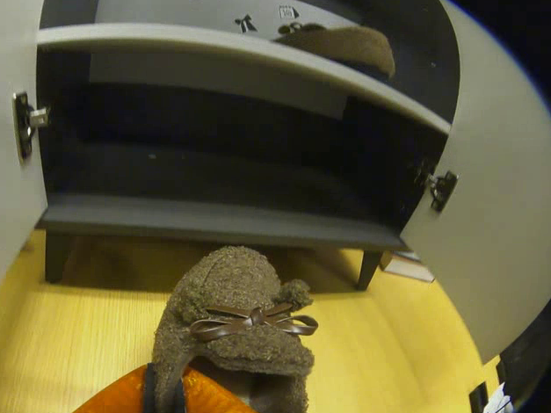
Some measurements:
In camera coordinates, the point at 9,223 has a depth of 12.7 centimetres.
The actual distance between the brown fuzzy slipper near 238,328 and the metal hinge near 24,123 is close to 20.7 centimetres.
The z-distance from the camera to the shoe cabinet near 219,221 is 25.8 centimetres.
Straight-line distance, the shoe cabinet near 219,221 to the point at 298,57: 18.1 centimetres.
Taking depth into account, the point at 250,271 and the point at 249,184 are 20.6 centimetres apart.
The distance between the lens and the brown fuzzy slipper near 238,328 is 12.2 centimetres.
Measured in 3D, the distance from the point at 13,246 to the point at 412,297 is 56.0 centimetres.
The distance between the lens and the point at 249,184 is 35.7 centimetres.
